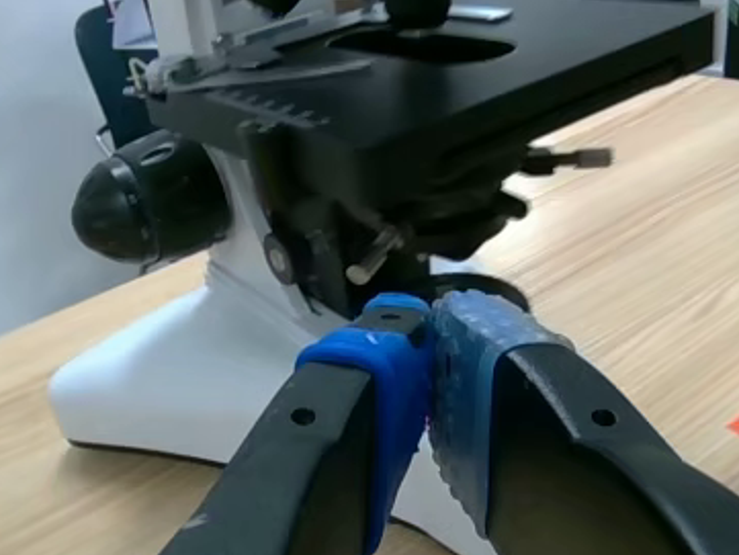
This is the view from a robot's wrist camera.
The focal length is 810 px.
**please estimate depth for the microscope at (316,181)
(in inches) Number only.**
8.5

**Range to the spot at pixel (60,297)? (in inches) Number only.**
57.2

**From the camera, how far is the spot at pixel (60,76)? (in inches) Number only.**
53.5

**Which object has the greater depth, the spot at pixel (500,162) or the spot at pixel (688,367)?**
spot at pixel (688,367)

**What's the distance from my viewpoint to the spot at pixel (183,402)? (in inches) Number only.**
13.9

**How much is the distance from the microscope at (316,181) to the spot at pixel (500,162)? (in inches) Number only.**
2.1

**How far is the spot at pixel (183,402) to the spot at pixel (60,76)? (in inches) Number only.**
45.7

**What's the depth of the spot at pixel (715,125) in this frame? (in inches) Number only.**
26.6

